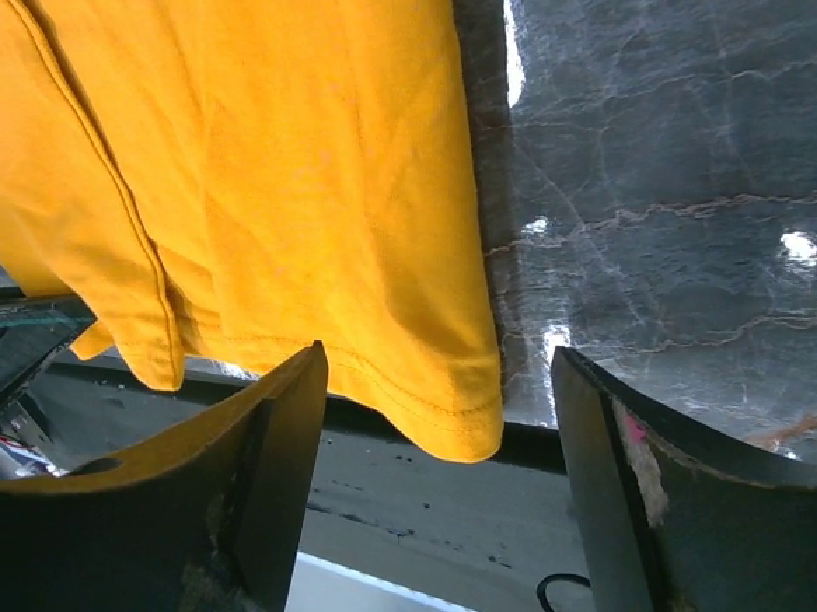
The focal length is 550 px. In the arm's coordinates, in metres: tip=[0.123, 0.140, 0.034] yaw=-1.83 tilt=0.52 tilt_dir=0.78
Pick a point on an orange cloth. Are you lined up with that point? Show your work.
Orange cloth: pixel (234, 142)
Going straight down, the gripper lands at: (443, 349)
Error right in the picture: about -0.076 m
Error up in the picture: about 0.043 m
Picture right, in the arm's axes = (cos(yaw), sin(yaw)) = (cos(-1.83), sin(-1.83)) = (-0.256, -0.967)
Picture up, in the arm's axes = (-sin(yaw), cos(yaw)) = (0.967, -0.256)
Move = error right * picture right + error up * picture up = -0.076 * (-0.256, -0.967) + 0.043 * (0.967, -0.256) = (0.061, 0.062) m
Goal = tip + move = (0.123, 0.140) + (0.061, 0.062) = (0.184, 0.202) m
Distance to move = sqrt(0.061^2 + 0.062^2) = 0.087 m
Lined up (within 0.02 m)? 0.087 >= 0.02, so no
